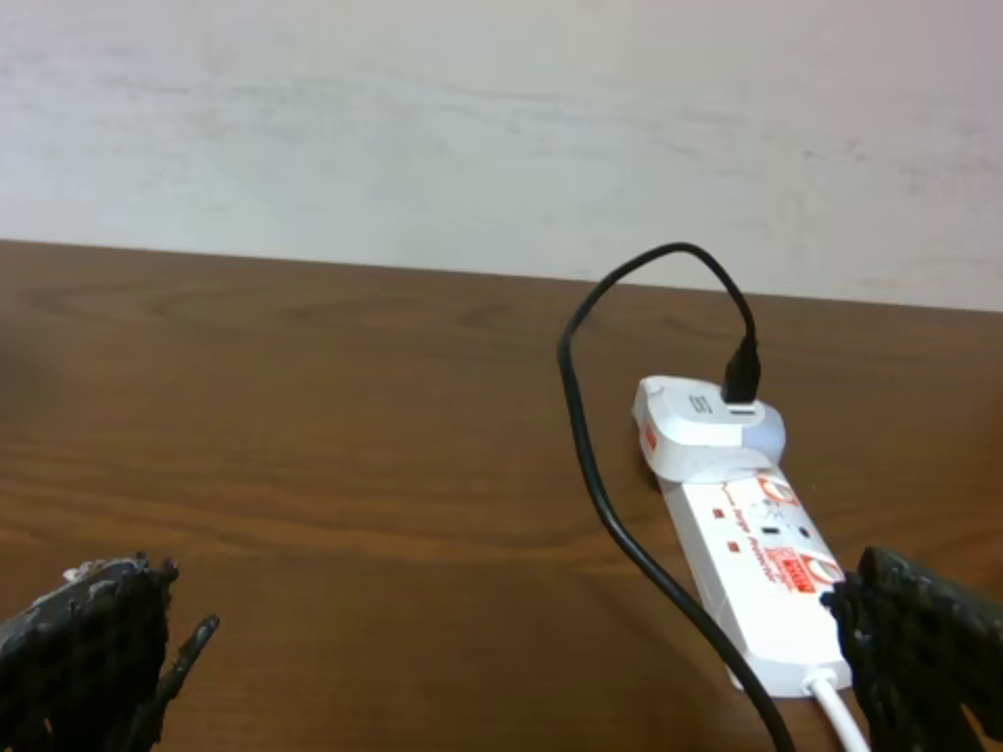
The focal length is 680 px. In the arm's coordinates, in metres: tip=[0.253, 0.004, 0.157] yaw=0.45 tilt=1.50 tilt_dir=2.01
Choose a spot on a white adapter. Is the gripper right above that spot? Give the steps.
White adapter: at (707, 418)
Going straight down, the gripper lands: below the image
Error right in the image ≈ 0.116 m
Error up in the image ≈ 0.226 m
Image right, in the arm's axes = (cos(yaw), sin(yaw)) = (cos(0.45), sin(0.45)) = (0.900, 0.435)
Image up, in the arm's axes = (-sin(yaw), cos(yaw)) = (-0.435, 0.900)
Move = error right × image right + error up × image up = 0.116 × (0.900, 0.435) + 0.226 × (-0.435, 0.900) = (0.006, 0.254) m
New position = tip + move = (0.253, 0.004) + (0.006, 0.254) = (0.259, 0.258) m
Distance to move = √(0.006² + 0.254²) = 0.254 m
Lined up (within 0.02 m)? 0.254 ≥ 0.02, so no
